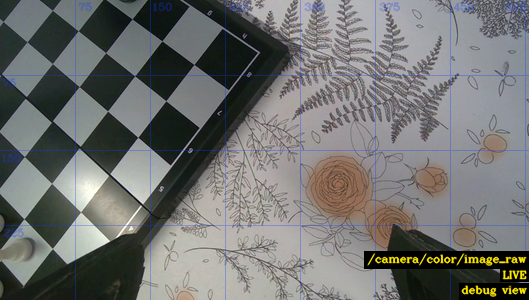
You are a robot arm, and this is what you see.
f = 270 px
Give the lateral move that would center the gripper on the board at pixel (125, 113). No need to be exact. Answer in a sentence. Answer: To be in line with the board at pixel (125, 113), the fingertips should slide 10 cm left.
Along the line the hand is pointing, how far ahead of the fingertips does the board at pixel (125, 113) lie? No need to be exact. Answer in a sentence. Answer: Measured along the approach axis, the fingertips are short of the board at pixel (125, 113) by 11 cm.
